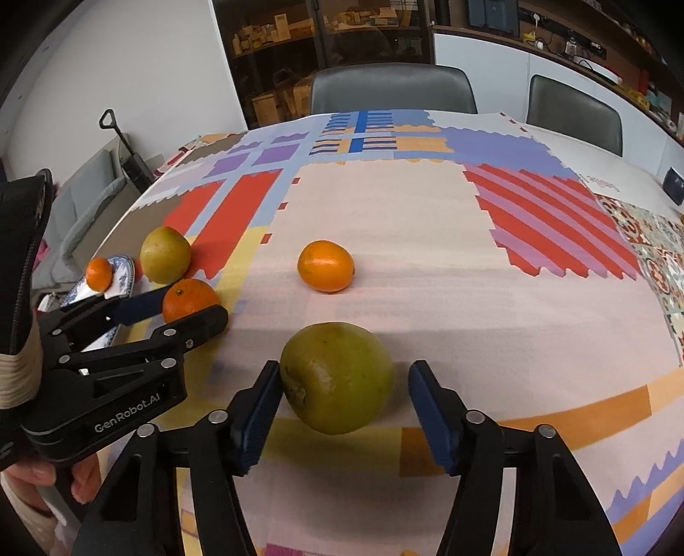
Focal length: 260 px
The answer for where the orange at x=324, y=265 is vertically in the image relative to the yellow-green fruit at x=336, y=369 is up.
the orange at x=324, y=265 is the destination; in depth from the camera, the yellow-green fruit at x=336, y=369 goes farther
